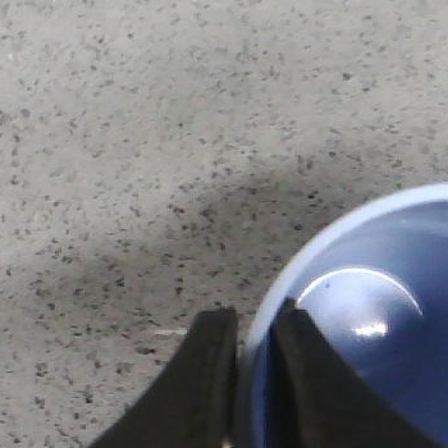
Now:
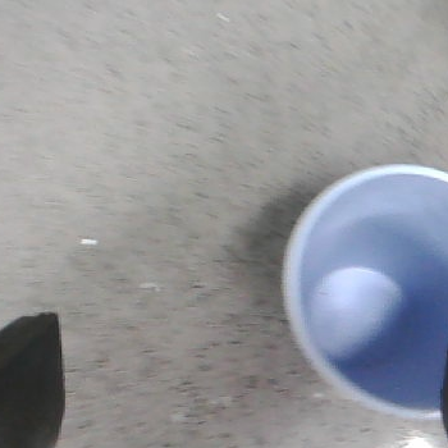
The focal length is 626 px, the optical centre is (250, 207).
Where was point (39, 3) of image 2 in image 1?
out of view
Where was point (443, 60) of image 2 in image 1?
out of view
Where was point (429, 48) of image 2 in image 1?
out of view
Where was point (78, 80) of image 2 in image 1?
out of view
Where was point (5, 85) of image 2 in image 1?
out of view
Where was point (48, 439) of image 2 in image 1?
on the gripper
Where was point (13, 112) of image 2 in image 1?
out of view
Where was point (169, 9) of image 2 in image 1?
out of view
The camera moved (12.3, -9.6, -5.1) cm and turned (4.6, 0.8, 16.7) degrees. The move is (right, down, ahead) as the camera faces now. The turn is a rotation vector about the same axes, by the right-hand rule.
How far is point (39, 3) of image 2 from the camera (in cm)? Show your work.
In image 1: out of view, so can't triangulate
Depth ≈ 33.5 cm
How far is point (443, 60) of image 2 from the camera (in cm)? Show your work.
In image 1: out of view, so can't triangulate
Depth ≈ 32.7 cm
